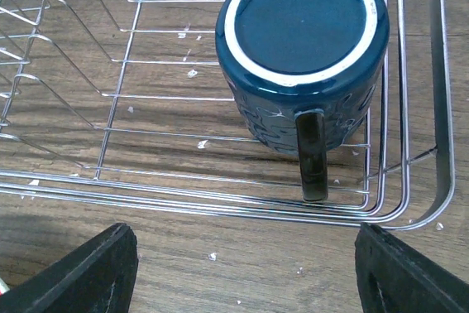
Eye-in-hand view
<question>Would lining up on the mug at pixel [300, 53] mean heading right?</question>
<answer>Yes.</answer>
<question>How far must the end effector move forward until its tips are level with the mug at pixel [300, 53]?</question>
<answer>Roughly 76 millimeters.</answer>
